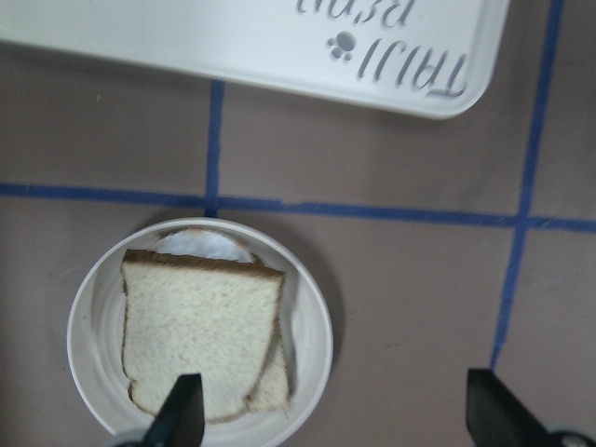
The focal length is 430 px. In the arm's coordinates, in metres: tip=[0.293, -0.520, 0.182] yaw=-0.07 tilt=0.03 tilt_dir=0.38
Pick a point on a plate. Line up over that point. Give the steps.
Plate: at (96, 321)
Spot straight below the gripper: (311, 280)
Gap right in the image ~ -0.168 m
Gap up in the image ~ -0.032 m
Image right, in the arm's axes = (cos(yaw), sin(yaw)) = (cos(-0.07), sin(-0.07)) = (0.998, -0.070)
Image up, in the arm's axes = (-sin(yaw), cos(yaw)) = (0.070, 0.998)
Move = gap right * image right + gap up * image up = -0.168 * (0.998, -0.070) + (-0.032) * (0.070, 0.998) = (-0.170, -0.020) m
New position = tip + move = (0.293, -0.520) + (-0.170, -0.020) = (0.123, -0.540) m
Distance to move = sqrt((-0.170)**2 + (-0.020)**2) = 0.171 m
Lined up to begin with (within 0.02 m)? 0.171 >= 0.02, so no
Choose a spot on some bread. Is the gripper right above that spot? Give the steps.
Bread: at (201, 314)
Spot straight below the gripper: (311, 280)
Gap right in the image ~ -0.078 m
Gap up in the image ~ -0.017 m
Image right, in the arm's axes = (cos(yaw), sin(yaw)) = (cos(-0.07), sin(-0.07)) = (0.998, -0.070)
Image up, in the arm's axes = (-sin(yaw), cos(yaw)) = (0.070, 0.998)
Move = gap right * image right + gap up * image up = -0.078 * (0.998, -0.070) + (-0.017) * (0.070, 0.998) = (-0.079, -0.012) m
New position = tip + move = (0.293, -0.520) + (-0.079, -0.012) = (0.214, -0.532) m
Distance to move = sqrt((-0.079)**2 + (-0.012)**2) = 0.080 m
Lined up (within 0.02 m)? 0.080 >= 0.02, so no
